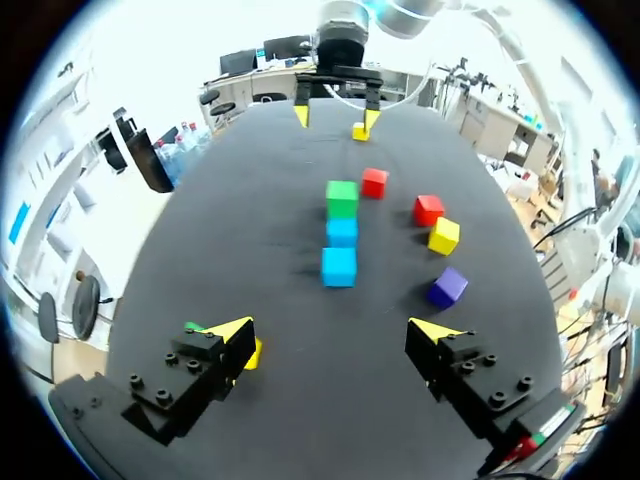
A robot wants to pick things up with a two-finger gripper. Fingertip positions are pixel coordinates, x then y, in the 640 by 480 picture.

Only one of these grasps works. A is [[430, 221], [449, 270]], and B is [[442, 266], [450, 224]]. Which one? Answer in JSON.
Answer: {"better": "B", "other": "blocked"}

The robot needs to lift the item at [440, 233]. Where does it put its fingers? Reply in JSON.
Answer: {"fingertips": [[422, 232], [458, 247]]}

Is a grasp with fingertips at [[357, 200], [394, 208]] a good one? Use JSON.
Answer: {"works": false, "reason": "misses"}

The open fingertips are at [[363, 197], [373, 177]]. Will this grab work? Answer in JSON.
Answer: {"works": true}

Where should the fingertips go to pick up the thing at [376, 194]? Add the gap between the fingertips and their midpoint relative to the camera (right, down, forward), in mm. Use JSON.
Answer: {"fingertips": [[356, 184], [390, 192]], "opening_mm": 52, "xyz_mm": [65, -84, 302]}

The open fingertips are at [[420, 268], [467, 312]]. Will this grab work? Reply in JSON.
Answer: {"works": true}

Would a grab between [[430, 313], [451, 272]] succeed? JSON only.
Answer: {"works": true}

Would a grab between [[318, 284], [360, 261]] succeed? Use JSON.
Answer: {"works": true}

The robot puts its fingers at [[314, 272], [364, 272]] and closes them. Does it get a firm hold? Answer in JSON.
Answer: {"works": true}

